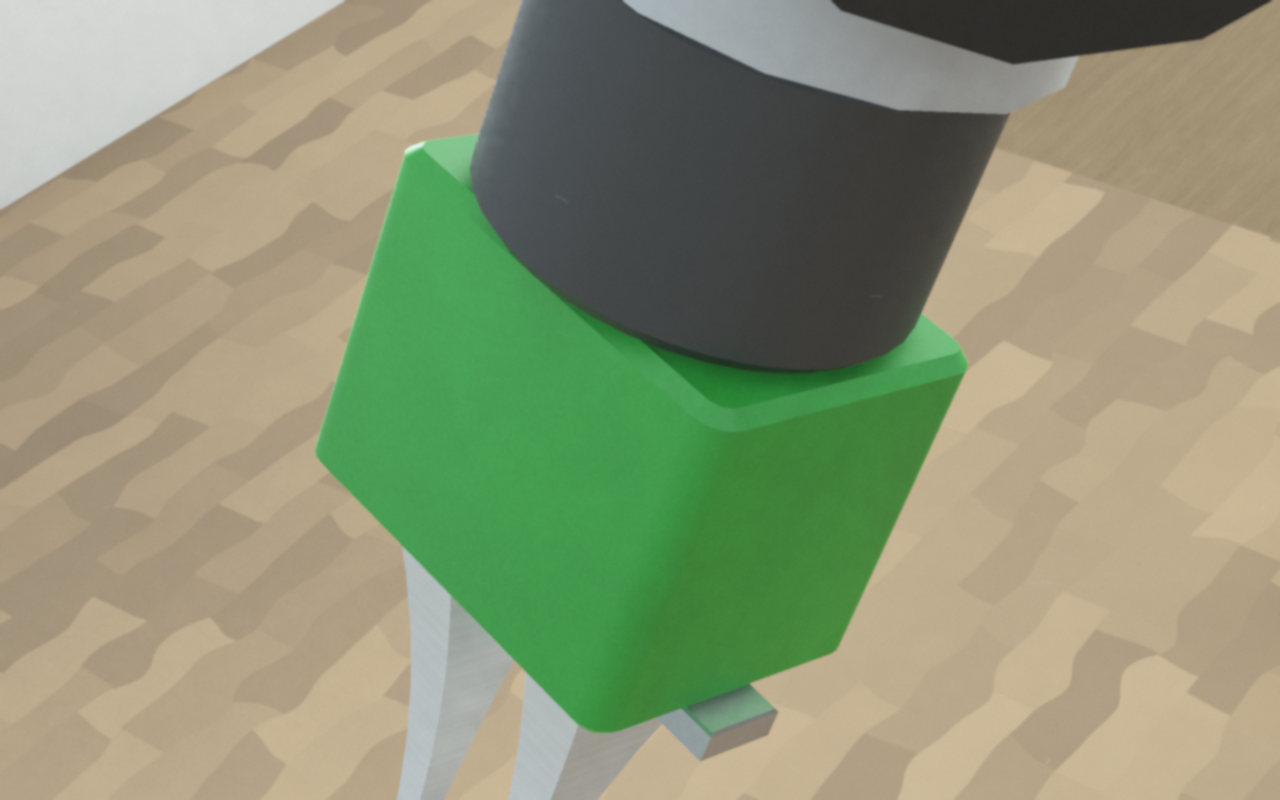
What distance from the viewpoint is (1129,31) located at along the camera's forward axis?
306 millimetres

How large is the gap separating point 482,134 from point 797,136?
57 mm

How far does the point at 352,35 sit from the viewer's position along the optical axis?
1306 millimetres

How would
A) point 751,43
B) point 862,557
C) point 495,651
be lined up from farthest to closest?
1. point 495,651
2. point 862,557
3. point 751,43

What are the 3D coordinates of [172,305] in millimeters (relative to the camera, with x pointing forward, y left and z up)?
(1118, 206, 42)

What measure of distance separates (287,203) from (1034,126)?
1.838 meters

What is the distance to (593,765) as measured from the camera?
1.365 ft

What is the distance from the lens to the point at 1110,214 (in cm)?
113.6

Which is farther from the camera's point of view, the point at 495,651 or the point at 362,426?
the point at 495,651

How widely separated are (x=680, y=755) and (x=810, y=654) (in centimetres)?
48.4

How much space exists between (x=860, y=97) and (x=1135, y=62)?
275.8 cm

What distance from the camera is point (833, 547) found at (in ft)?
1.269

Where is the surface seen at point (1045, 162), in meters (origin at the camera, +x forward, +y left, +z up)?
(2.836, -0.454, 0.266)

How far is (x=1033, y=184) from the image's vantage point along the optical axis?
1.159m

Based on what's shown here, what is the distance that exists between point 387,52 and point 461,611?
901mm

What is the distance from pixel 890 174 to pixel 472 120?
2.970ft

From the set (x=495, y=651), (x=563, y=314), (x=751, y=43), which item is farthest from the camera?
(x=495, y=651)

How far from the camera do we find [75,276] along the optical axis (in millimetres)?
1141

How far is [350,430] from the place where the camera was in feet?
1.316

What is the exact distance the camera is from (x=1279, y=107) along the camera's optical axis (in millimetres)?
2903

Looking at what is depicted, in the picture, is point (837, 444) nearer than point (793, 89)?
No

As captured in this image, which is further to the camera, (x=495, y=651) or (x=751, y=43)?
(x=495, y=651)

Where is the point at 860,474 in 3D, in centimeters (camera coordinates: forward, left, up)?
(37.8, -3.3, -1.1)
